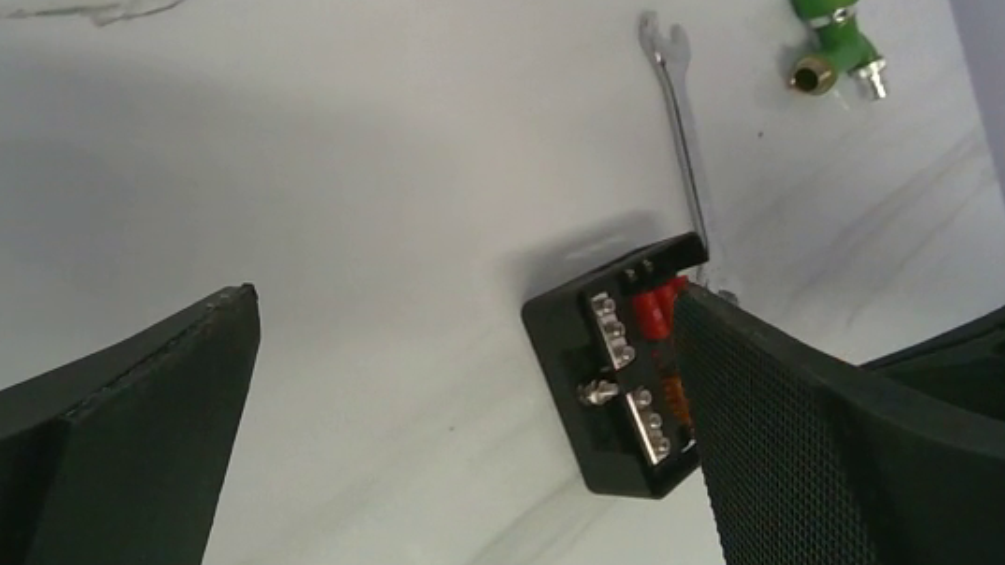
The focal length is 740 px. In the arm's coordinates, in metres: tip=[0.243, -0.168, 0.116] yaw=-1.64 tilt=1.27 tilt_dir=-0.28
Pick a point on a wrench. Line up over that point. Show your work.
Wrench: pixel (670, 55)
Where the gripper would land: (249, 352)
Offset right in the picture ≈ 0.215 m
Offset up in the picture ≈ 0.177 m
Picture right, in the arm's axes = (cos(yaw), sin(yaw)) = (cos(-1.64), sin(-1.64)) = (-0.069, -0.998)
Picture up, in the arm's axes = (-sin(yaw), cos(yaw)) = (0.998, -0.069)
Move = offset right × picture right + offset up × picture up = 0.215 × (-0.069, -0.998) + 0.177 × (0.998, -0.069) = (0.162, -0.227) m
Target = tip + move = (0.243, -0.168) + (0.162, -0.227) = (0.405, -0.395) m
Distance to move = √(0.162² + (-0.227)²) = 0.279 m
Lined up before the move (within 0.02 m)? 0.279 ≥ 0.02, so no
